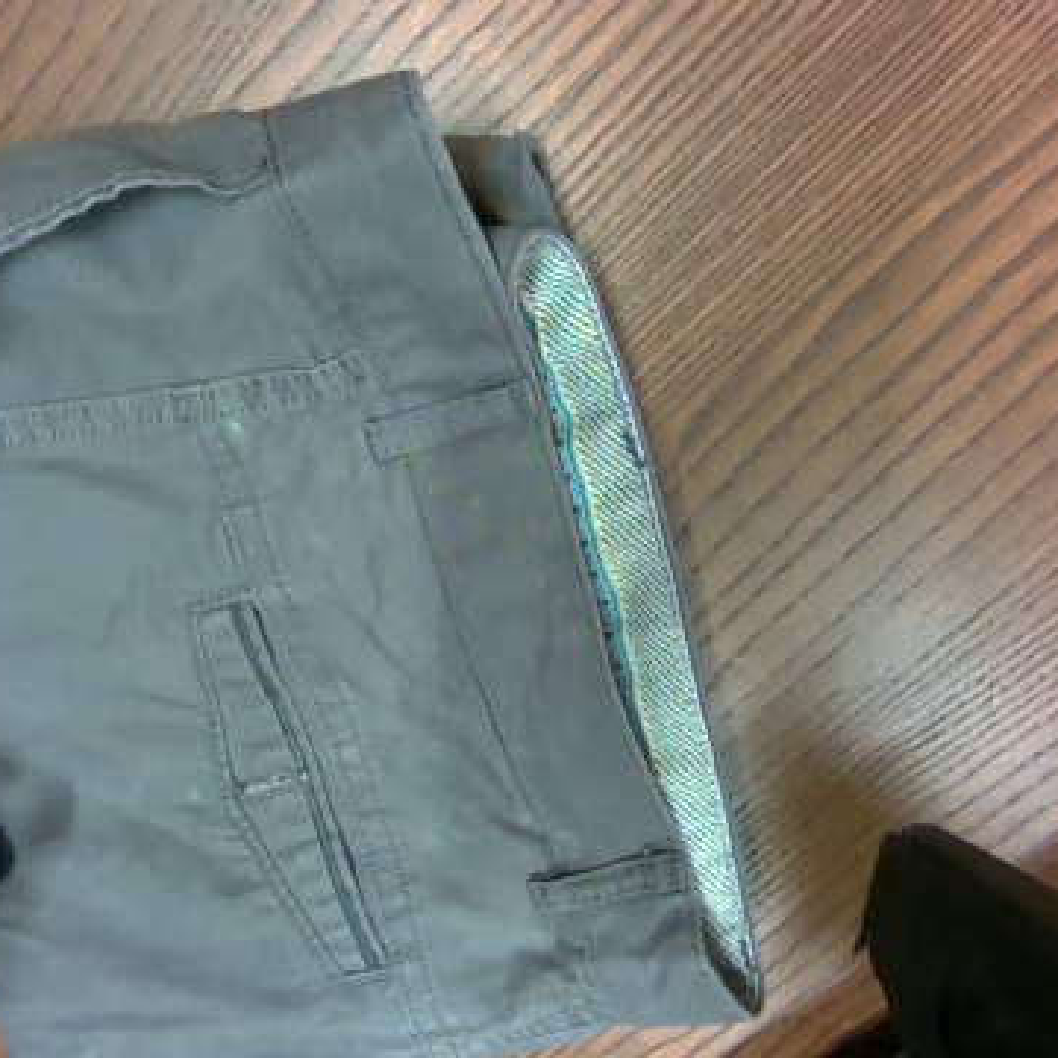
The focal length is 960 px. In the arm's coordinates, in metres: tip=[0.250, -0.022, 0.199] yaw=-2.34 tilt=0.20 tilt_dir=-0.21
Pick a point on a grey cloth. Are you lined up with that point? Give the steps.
Grey cloth: pixel (110, 377)
Spot straight below the gripper: (499, 478)
Error right in the picture ≈ -0.118 m
Error up in the picture ≈ 0.027 m
Picture right, in the arm's axes = (cos(yaw), sin(yaw)) = (cos(-2.34), sin(-2.34)) = (-0.696, -0.718)
Picture up, in the arm's axes = (-sin(yaw), cos(yaw)) = (0.718, -0.696)
Move = error right · picture right + error up · picture up = -0.118 · (-0.696, -0.718) + 0.027 · (0.718, -0.696) = (0.102, 0.066) m
Goal = tip + move = (0.250, -0.022) + (0.102, 0.066) = (0.352, 0.044) m
Distance to move = √(0.102² + 0.066²) = 0.121 m
Lined up (within 0.02 m)? 0.121 ≥ 0.02, so no
